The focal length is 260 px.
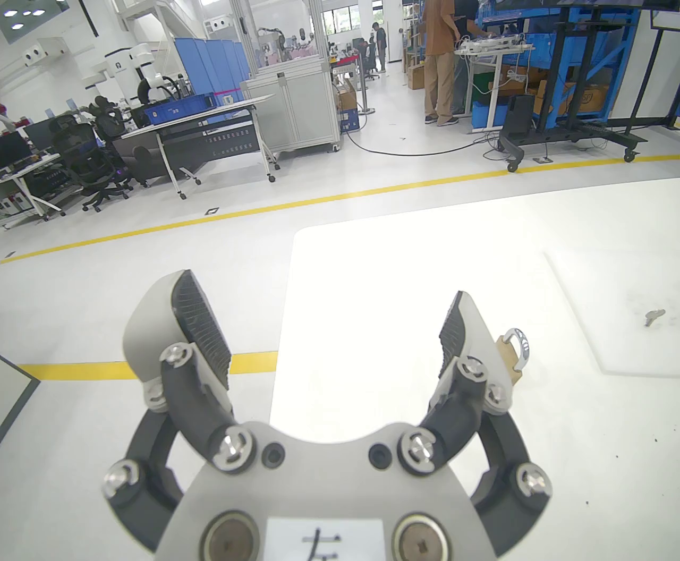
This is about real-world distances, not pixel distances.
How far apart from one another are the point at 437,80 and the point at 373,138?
1146 millimetres

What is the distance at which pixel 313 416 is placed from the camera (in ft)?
0.889

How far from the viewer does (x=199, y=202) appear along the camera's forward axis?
267.4cm

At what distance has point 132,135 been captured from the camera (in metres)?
2.570

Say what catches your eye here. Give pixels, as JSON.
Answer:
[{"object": "padlock", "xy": [510, 354]}, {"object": "key", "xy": [656, 315]}]

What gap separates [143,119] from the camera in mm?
2738

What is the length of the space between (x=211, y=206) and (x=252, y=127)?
3.001 ft

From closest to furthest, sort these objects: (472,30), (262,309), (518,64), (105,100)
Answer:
(262,309) < (518,64) < (472,30) < (105,100)

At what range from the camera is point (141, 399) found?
1.157m

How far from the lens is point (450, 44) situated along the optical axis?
2727mm

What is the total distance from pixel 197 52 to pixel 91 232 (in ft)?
17.415

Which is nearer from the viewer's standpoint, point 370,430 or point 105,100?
point 370,430

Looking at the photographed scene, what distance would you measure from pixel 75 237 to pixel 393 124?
4274mm

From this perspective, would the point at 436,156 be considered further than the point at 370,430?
Yes

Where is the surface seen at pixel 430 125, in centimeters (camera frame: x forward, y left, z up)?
(330.9, -133.5, 207.9)

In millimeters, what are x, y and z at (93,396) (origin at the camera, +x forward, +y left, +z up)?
(1209, 1207, -585)

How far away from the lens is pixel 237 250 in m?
1.880

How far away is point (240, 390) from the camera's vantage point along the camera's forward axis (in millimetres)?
1108
